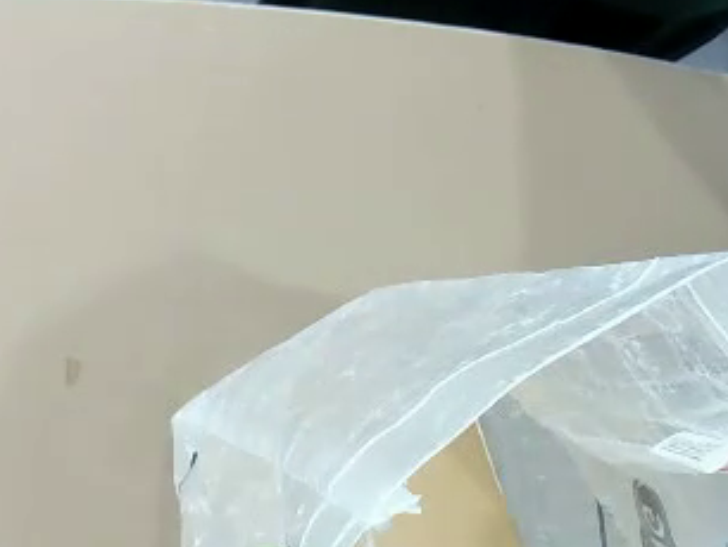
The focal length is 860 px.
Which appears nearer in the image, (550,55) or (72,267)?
(72,267)

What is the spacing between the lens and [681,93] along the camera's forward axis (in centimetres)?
57.1

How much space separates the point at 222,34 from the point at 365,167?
10.5cm

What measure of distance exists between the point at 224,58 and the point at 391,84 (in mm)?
96

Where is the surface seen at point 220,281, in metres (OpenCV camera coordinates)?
(-0.072, 0.004, 0.427)

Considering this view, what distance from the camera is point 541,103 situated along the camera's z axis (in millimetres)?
522

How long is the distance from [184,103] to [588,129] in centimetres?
25.5

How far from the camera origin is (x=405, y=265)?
1.537 ft

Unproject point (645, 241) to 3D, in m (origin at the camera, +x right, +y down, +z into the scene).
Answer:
(0.182, -0.023, 0.540)

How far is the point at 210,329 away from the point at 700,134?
370 mm

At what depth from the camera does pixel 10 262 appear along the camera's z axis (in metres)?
0.39

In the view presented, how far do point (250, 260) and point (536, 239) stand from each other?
0.17 m

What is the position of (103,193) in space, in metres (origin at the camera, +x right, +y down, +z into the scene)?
(-0.127, -0.041, 0.410)

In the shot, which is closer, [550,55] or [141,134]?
[141,134]

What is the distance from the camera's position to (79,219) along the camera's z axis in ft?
1.32

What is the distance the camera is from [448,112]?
0.49 m

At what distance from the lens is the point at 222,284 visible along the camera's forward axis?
42.7 cm

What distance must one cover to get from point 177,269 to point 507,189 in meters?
0.20

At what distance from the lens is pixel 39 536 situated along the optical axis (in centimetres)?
37.4

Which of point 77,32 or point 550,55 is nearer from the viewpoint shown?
point 77,32

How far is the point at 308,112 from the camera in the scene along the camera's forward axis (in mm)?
458
